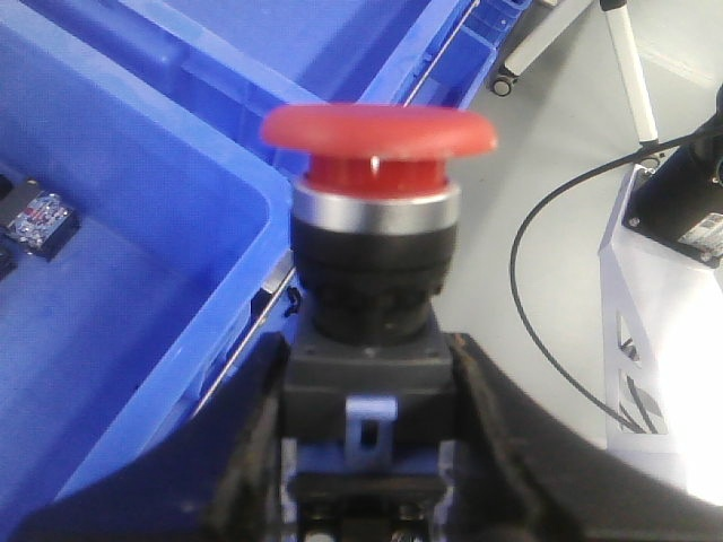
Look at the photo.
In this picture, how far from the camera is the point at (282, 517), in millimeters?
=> approximately 106 millimeters
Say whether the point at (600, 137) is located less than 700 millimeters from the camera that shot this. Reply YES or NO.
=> NO
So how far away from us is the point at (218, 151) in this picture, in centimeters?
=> approximately 27 centimeters
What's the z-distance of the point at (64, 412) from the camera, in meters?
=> approximately 0.34 meters
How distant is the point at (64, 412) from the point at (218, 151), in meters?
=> approximately 0.20 meters
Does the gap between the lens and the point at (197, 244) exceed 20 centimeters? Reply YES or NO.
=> YES
